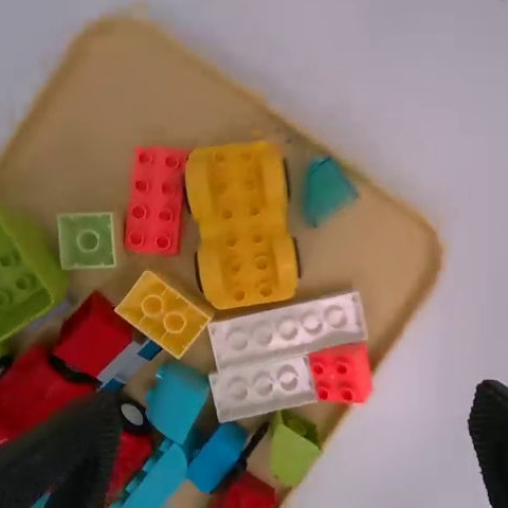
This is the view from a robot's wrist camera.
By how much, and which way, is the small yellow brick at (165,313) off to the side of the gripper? 79 mm to the left
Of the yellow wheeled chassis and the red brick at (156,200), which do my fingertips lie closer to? the yellow wheeled chassis
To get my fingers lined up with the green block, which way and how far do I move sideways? 177 mm to the left
